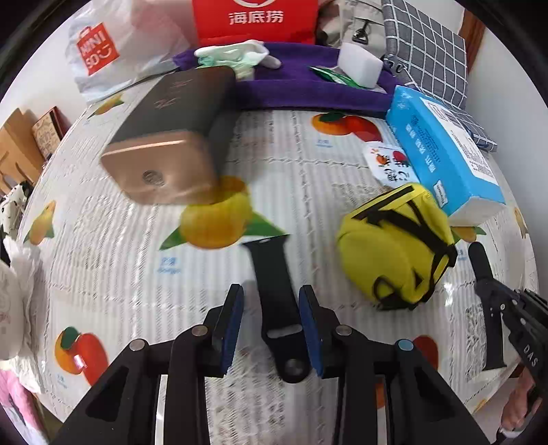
> Say which is more distant from the camera: the fruit-print tablecloth at (x=102, y=259) or the purple cloth at (x=301, y=92).
purple cloth
> If I'm looking through this camera, how far away is the black watch strap at (x=279, y=308)? I need it in cm. Number only.
12.4
> distance from camera to the surface at (x=408, y=315)? I need it in cm. Number only.
12.1
> From this vantage point, how far off is the surface at (x=234, y=199)? I need it in cm. Number only.
15.5
